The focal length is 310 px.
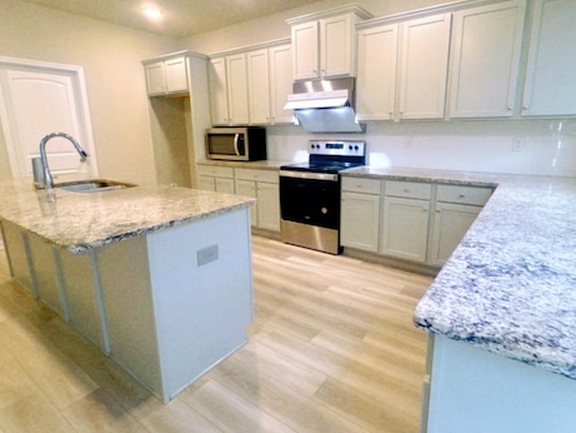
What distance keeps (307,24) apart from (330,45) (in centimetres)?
36

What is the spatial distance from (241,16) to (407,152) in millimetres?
2791

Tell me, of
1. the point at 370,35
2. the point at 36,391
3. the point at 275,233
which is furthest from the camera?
the point at 275,233

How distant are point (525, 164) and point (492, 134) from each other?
375mm

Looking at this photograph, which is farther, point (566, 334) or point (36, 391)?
point (36, 391)

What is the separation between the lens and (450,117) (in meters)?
2.64

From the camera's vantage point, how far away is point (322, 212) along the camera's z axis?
330cm

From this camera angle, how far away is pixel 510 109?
236cm

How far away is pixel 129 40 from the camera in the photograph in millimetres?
4572

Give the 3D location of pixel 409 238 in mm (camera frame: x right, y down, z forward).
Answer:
(1118, 191, 2793)

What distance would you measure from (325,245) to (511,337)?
9.21 feet

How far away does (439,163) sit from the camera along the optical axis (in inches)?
118

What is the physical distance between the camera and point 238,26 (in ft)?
14.1

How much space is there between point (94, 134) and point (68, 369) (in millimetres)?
3496

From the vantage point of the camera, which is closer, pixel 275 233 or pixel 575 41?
pixel 575 41

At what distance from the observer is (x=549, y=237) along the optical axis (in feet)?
3.56

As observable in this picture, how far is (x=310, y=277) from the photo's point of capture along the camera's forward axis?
288 cm

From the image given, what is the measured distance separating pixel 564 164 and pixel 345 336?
2266mm

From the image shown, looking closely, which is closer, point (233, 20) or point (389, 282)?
point (389, 282)

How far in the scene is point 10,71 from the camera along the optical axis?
3775mm

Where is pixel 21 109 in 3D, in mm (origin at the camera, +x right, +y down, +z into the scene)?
(-3105, -1277, 3922)

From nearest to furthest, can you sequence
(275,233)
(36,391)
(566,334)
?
(566,334) < (36,391) < (275,233)

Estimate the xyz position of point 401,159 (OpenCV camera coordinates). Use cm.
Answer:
(122, -61, 322)
